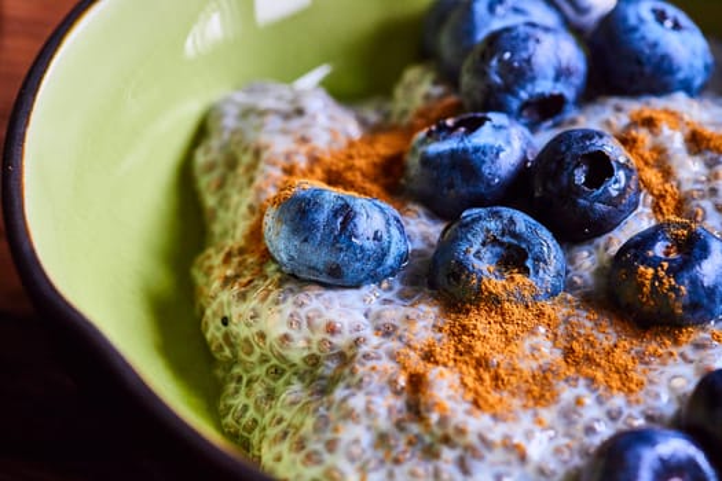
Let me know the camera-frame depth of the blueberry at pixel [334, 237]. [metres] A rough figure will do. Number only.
0.14
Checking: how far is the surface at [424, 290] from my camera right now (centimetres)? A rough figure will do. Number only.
15
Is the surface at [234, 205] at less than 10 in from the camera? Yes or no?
yes
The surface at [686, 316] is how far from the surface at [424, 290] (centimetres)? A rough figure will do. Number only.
3
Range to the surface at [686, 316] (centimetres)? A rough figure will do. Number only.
14
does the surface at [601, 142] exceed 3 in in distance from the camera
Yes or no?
yes
